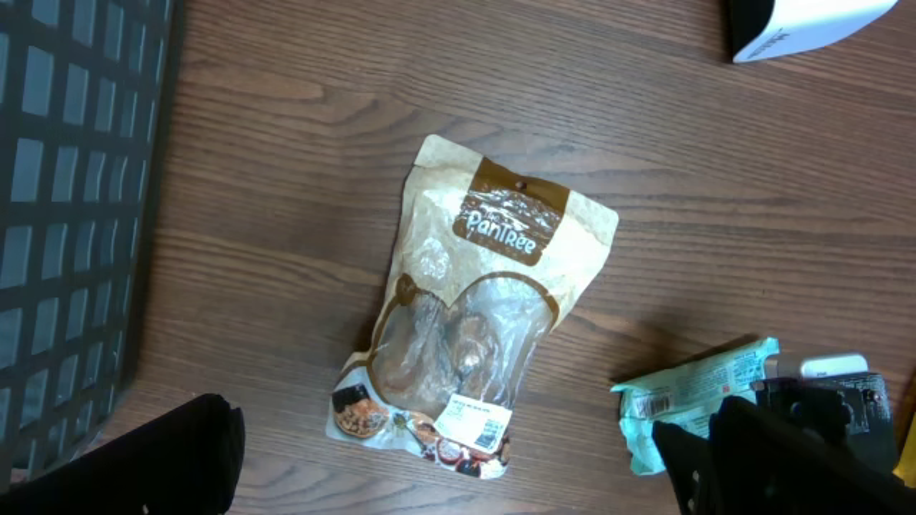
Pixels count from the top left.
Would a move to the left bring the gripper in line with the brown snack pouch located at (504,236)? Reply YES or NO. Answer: NO
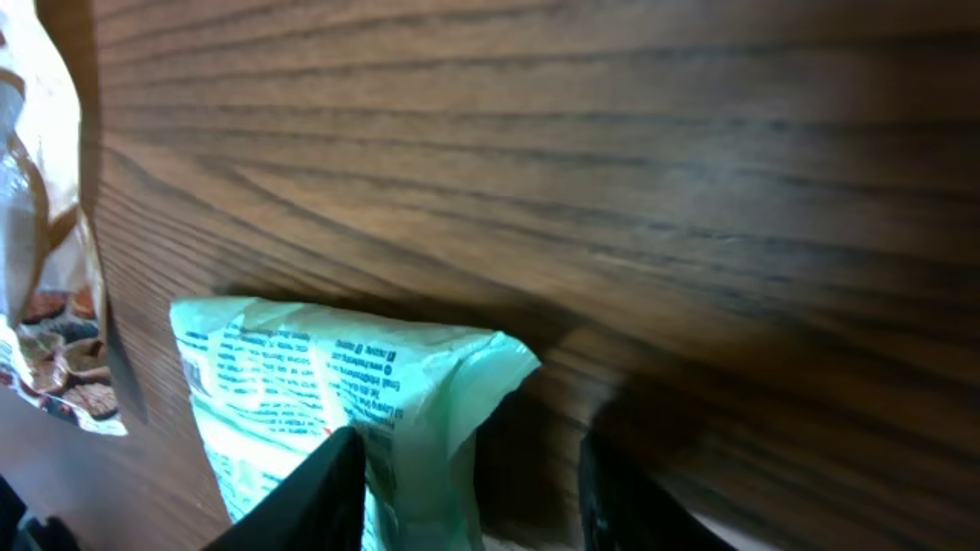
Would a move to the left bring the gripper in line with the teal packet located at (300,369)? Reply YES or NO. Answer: YES
